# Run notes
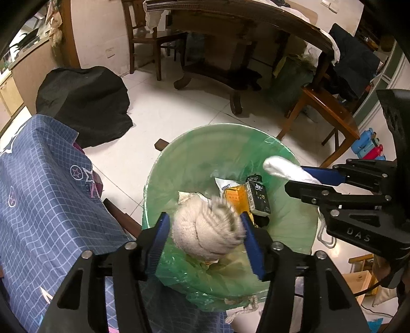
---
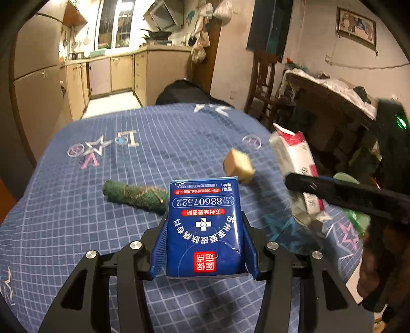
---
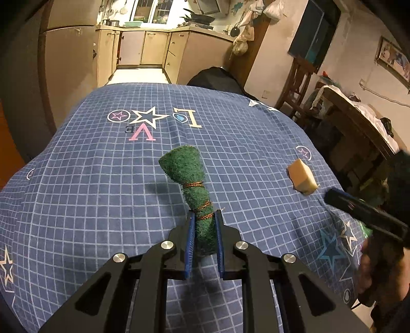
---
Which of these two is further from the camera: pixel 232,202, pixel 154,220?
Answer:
pixel 232,202
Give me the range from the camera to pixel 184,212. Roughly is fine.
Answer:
6 inches
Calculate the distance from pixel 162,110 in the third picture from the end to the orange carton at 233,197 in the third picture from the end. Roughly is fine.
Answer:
35 inches
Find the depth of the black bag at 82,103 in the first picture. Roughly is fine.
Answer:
27 inches
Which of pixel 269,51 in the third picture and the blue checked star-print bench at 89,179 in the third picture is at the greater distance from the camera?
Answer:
pixel 269,51 in the third picture
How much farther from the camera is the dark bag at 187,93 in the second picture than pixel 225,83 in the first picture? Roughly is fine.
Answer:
13 inches
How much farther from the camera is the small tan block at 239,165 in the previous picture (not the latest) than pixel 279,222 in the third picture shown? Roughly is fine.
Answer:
2 inches
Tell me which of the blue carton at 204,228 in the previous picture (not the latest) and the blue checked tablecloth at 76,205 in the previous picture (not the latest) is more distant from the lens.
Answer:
the blue checked tablecloth
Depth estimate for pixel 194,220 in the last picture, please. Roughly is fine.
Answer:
4 inches
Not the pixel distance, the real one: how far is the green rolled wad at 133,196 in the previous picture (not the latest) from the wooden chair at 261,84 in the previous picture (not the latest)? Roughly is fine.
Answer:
76 inches
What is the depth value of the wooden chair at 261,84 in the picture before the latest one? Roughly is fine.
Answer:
62 inches
